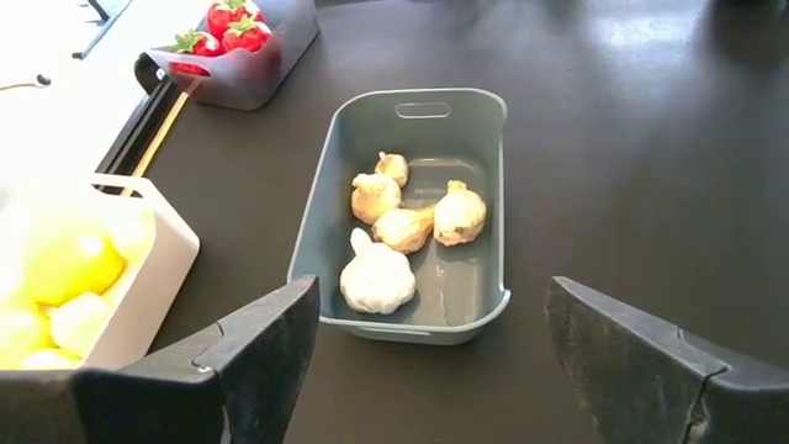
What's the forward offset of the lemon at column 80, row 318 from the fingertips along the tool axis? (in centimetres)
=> 18.3 centimetres
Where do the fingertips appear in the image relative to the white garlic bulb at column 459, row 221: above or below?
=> Below
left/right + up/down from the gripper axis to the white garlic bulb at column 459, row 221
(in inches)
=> 1.5 inches right; 2.0 inches down
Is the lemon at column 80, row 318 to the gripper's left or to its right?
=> Left
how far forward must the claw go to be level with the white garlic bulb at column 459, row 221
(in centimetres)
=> 20.5 centimetres
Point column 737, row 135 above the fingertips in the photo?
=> Yes
